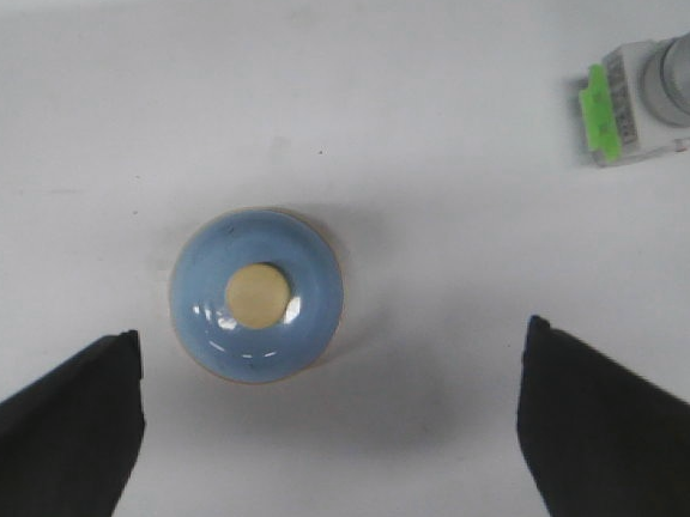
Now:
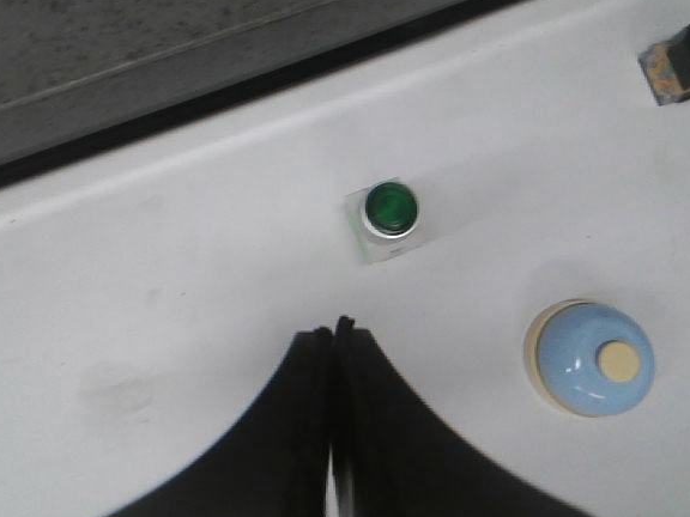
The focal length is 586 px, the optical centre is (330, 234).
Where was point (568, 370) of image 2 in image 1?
out of view
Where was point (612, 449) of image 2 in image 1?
out of view
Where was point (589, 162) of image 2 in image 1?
out of view
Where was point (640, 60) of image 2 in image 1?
out of view
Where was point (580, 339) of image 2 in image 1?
out of view
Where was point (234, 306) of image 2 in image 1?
[392, 180]
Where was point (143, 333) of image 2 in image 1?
[265, 187]
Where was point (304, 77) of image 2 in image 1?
out of view
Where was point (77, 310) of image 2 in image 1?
[182, 136]
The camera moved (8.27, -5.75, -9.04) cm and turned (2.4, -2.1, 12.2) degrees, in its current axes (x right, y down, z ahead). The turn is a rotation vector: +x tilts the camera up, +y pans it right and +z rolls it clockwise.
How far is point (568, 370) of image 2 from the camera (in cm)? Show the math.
Match in image 1: out of view, so can't triangulate
Depth ≈ 29.7 cm
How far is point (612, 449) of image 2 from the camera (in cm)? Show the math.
Match in image 1: out of view, so can't triangulate
Depth ≈ 31.9 cm
